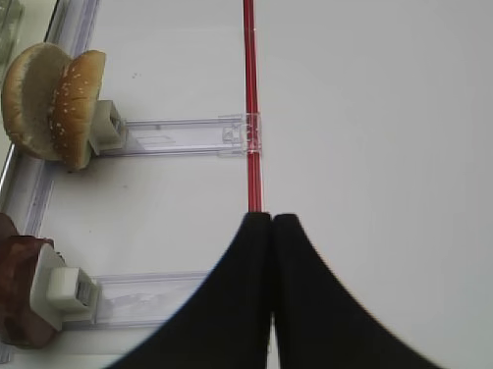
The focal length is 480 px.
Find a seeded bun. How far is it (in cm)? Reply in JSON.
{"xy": [77, 93], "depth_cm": 32.8}
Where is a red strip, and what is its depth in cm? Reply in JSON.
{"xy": [248, 49], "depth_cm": 47.0}
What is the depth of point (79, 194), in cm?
37.5
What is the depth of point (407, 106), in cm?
43.0
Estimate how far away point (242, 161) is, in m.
0.40
